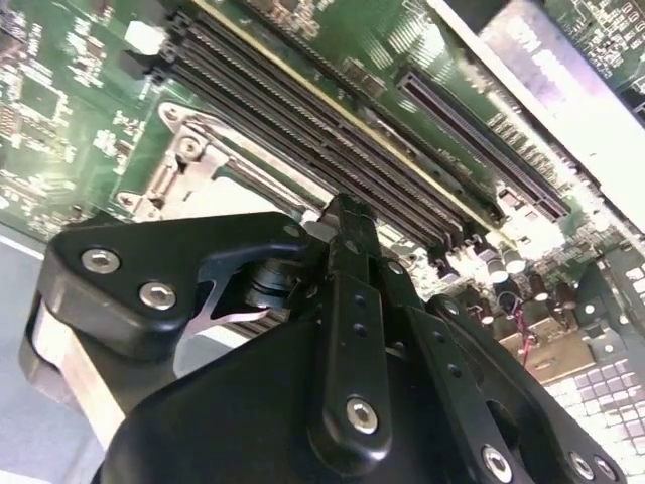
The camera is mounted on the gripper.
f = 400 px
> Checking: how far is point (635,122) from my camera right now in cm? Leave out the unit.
7.2
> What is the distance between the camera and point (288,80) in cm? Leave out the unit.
14.0
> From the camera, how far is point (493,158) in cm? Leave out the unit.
14.6
